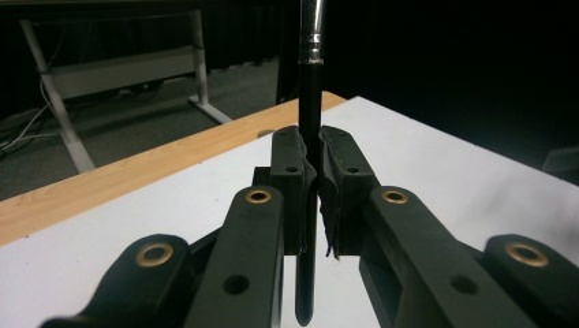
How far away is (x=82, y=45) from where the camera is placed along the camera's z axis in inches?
60.48

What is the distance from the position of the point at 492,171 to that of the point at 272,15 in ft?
8.030

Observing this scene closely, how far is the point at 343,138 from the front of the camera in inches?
4.23

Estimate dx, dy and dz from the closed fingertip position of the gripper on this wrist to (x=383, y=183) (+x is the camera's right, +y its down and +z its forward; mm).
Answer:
(123, 26, 309)

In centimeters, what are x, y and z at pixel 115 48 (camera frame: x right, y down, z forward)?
(-97.3, -64.6, 164.3)

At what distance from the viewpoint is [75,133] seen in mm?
1493

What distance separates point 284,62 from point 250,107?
25.63 inches

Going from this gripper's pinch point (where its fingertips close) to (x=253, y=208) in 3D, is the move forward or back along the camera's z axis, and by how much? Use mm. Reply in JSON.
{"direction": "back", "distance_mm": 39}

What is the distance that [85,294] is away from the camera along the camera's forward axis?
0.254m

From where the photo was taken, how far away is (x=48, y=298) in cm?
24.8

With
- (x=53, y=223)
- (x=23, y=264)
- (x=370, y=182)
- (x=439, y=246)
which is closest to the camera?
(x=439, y=246)

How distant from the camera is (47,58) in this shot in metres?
1.351

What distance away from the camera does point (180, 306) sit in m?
0.057

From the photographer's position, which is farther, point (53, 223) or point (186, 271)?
point (53, 223)

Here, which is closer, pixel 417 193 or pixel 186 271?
pixel 186 271

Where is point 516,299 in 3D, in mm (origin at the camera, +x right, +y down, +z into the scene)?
(42, 25, 55)

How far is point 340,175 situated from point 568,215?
1.593ft

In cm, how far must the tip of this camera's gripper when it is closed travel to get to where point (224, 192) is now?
28.3

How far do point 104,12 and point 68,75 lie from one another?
2.285 feet

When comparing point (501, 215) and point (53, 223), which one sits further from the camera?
point (501, 215)

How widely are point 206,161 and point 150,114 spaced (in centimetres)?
163.8

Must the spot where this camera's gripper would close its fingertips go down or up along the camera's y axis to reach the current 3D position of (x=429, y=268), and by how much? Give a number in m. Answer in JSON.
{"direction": "down", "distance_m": 0.017}

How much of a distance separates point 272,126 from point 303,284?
462 mm

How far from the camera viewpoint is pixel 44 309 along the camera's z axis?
0.241 metres

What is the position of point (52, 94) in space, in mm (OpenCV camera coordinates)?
(-1077, -314, 1335)

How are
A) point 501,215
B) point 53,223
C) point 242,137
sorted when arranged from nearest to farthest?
point 53,223 < point 501,215 < point 242,137

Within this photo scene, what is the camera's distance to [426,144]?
0.522 meters
